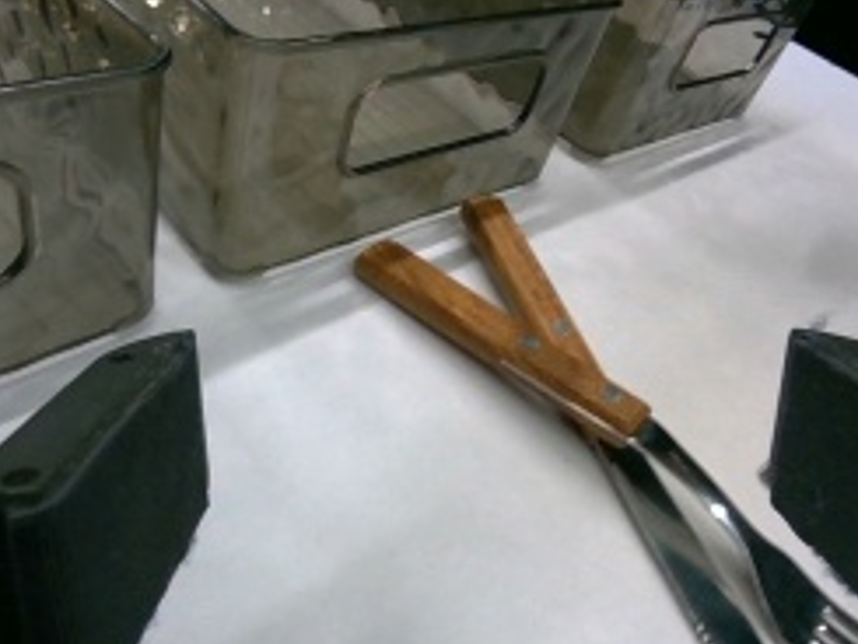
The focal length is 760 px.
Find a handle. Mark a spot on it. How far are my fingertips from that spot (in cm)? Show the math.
Where the fingertips would meet: at (495, 369), depth ≈ 11.4 cm
Handle: at (421, 292), depth ≈ 22.6 cm
Forward = object depth - fingertip depth = 22.6 - 11.4 = 11.2 cm
Right of the fingertips ≈ -1.2 cm
Down from the fingertips ≈ -1.5 cm
Distance = sqrt(forward^2 + right^2 + down^2) = sqrt(11.2^2 + (-1.2)^2 + (-1.5)^2) = 11.4 cm
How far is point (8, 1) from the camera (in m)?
0.205
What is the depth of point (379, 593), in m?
0.169
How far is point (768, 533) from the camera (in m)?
0.209
